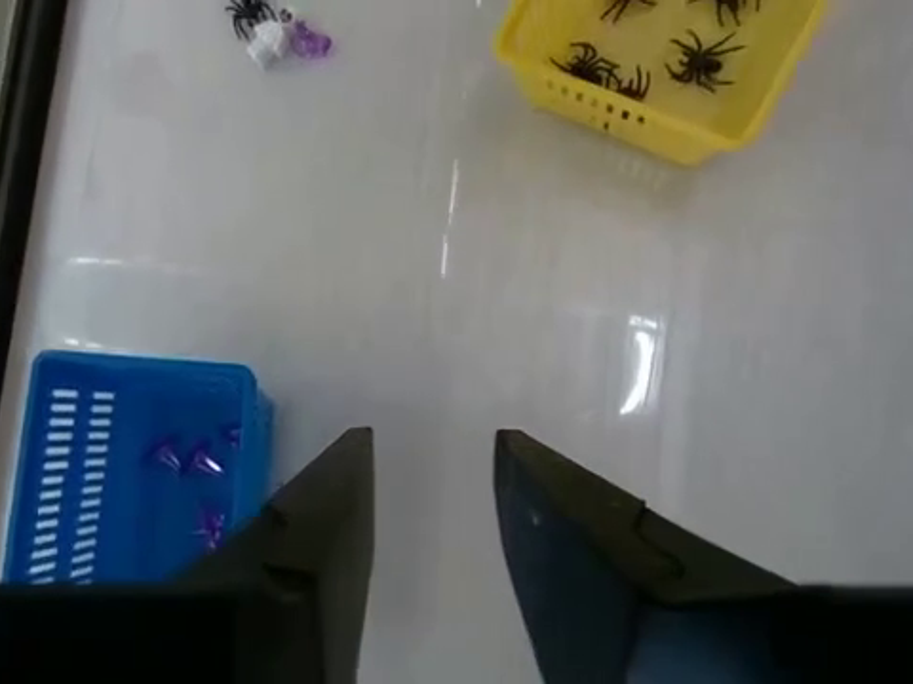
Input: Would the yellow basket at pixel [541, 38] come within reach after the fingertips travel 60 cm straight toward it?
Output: Yes.
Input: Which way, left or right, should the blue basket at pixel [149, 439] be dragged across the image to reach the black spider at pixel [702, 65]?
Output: Right.
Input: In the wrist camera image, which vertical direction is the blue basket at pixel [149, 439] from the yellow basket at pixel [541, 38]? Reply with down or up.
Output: Down.
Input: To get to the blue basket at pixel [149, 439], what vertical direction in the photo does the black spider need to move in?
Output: Down.
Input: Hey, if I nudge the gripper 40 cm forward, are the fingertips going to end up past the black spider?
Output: Yes.
